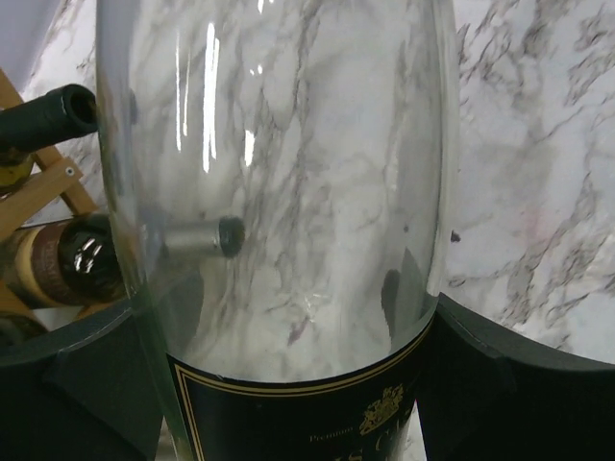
What is the depth value of the surface at (105, 418)?

8.7 centimetres.

Under 55 centimetres from the camera, the surface at (512, 219)?

Yes.

Can you tell how far the surface at (478, 380) is from the camera?

7.8 centimetres.

Checking: how far is the surface at (519, 133) from my camera right now?

27.6 centimetres.

I want to know how far the surface at (135, 327) is from the camera.

10.3 centimetres.

In this picture, how far from the camera is the surface at (521, 325)?

26.0 centimetres.

How far off is the surface at (70, 429) from whoever took this picture?

7.5 centimetres.

